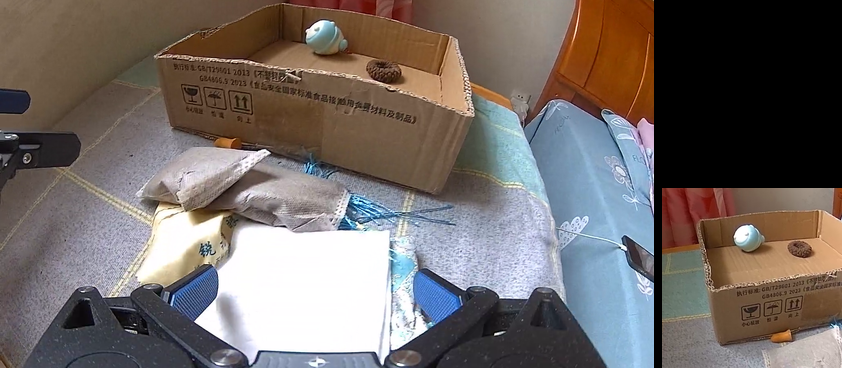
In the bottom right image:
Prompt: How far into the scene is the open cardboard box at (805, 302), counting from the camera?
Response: The depth is 26.1 cm.

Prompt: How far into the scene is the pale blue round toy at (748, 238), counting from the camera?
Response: The depth is 40.5 cm.

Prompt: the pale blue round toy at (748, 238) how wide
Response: Probably around 5.0 cm.

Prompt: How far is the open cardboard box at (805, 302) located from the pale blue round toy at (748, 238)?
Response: It comes to 19.0 cm.

